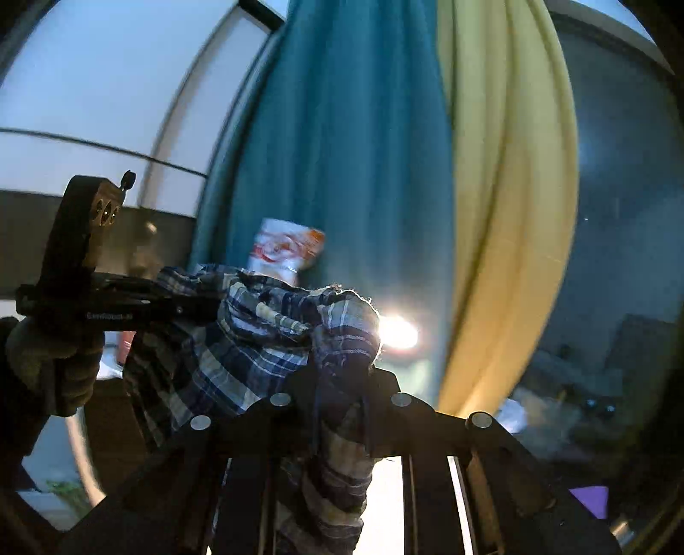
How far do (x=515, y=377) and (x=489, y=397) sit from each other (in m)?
0.062

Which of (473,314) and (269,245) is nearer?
(473,314)

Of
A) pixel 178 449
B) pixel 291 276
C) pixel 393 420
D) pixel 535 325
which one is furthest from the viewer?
pixel 291 276

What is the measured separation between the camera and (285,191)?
67.8 centimetres

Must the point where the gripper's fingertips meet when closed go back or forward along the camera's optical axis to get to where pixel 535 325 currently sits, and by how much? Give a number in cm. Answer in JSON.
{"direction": "forward", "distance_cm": 21.6}

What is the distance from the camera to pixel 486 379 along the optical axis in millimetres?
396

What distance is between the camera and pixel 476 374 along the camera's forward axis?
1.378 ft

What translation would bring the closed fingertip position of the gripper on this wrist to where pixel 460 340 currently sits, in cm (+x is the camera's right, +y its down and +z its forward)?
(22.6, 7.7, 31.2)

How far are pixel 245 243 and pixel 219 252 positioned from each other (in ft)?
0.336

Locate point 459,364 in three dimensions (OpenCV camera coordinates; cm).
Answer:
(23.1, 16.1, 44.4)

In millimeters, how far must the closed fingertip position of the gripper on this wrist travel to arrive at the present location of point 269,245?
554

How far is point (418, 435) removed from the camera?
0.064 meters

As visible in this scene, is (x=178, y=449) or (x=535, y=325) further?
(x=535, y=325)

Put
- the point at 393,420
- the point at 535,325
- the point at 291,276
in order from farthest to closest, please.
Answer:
the point at 291,276
the point at 535,325
the point at 393,420

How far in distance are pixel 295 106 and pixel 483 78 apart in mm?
519

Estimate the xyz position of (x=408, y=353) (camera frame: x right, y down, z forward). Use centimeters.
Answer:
(13.1, 13.7, 46.4)

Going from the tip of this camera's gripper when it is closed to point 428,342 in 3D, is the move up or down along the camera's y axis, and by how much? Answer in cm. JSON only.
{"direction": "down", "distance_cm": 7.4}

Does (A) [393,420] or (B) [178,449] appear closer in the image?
(B) [178,449]

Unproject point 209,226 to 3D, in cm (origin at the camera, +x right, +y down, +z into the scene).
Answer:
(-38.9, -16.0, 72.6)

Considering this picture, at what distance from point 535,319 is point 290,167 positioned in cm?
67.7

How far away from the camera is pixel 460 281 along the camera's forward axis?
1.390ft

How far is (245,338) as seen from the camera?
0.153 metres

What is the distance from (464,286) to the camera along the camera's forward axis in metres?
0.427

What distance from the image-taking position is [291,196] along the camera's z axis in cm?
68.1

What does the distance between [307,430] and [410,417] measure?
0.033m

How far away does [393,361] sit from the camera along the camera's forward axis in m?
0.492

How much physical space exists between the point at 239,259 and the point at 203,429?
748 millimetres
